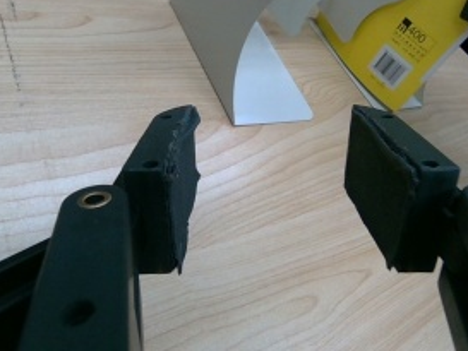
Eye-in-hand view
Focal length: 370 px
To sit at the horizontal centre of the frame, the yellow cover at (414, 29) should move left.
The direction the barcode must move sideways to be horizontally centred in the image is left.
